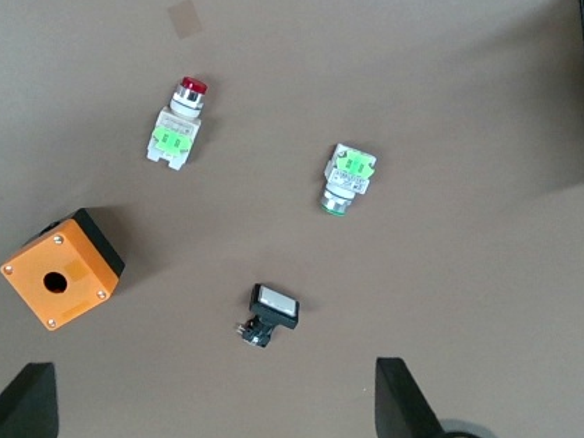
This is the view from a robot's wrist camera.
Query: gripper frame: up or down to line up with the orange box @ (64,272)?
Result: down
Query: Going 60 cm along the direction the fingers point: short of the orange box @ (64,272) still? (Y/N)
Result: N
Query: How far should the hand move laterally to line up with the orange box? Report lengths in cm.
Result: 16.0 left
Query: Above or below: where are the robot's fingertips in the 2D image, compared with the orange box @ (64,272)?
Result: below
